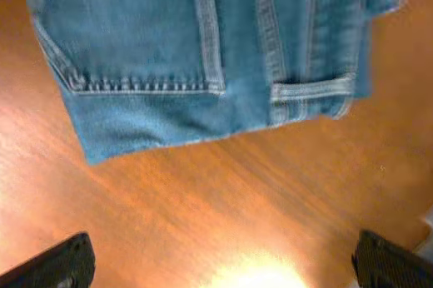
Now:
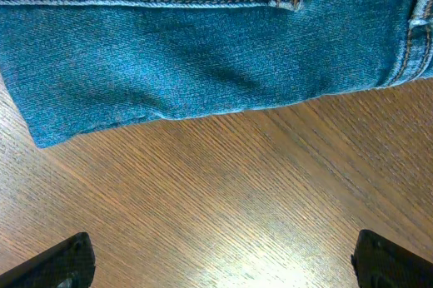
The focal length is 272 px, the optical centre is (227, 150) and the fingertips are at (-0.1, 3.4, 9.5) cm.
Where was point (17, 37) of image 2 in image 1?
[86, 108]
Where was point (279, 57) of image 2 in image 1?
[215, 114]
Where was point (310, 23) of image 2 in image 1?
[228, 99]
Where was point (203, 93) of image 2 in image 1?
[179, 133]
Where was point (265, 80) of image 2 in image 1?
[210, 125]
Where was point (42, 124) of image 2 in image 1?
[94, 151]
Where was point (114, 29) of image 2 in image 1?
[135, 104]
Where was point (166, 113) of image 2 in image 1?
[160, 143]
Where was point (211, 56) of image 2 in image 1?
[183, 115]
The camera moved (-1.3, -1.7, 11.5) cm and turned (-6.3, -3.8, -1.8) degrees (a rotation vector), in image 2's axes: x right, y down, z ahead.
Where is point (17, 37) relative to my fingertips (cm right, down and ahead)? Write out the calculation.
In image 1: (86, 108)
Lens distortion: small
Without the rotation = (86, 108) rotated by (6.3, 3.8, 1.8) degrees = (107, 74)
Shift in x = 107 − 17 = 90 px
Pixels from centre = 107 − 227 = -120 px
Depth = (focal length × move right − pixels from centre × move ahead) ÷ shift = (272 × (-1.3) − (-120) × 11.5) ÷ 90 = (-353.6 − (-1380)) ÷ 90 = 1026.4 ÷ 90 = 11.4 cm
Right of the camera = (x − centre x) × depth ÷ focal length = (17 − 227) × 11.4 ÷ 272 = -8.8 cm
Down from the camera = (y − centre y) × depth ÷ focal length = (37 − 150) × 11.4 ÷ 272 = -4.7 cm
Offset = (right, down, depth) − fingertips = (-8.8, -4.7, 11.4) − (-0.1, 3.4, 9.5) = (-8.7, -8.1, 1.9) cm
Between the fingers? no
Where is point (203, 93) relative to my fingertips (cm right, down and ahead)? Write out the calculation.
In image 1: (179, 133)
Lens distortion: small
Without the rotation = (179, 133) rotated by (6.3, 3.8, 1.8) degrees = (198, 102)
Shift in y = 102 − 93 = 9 px, too small to triangulate
Depth by eye ≈ 11.9 cm
Right of the camera = (x − centre x) × depth ÷ focal length = (203 − 227) × 11.9 ÷ 272 = -1.1 cm
Down from the camera = (y − centre y) × depth ÷ focal length = (93 − 150) × 11.9 ÷ 272 = -2.5 cm
Offset = (right, down, depth) − fingertips = (-1.1, -2.5, 11.9) − (-0.1, 3.4, 9.5) = (-1.0, -5.9, 2.4) cm
Between the fingers? no
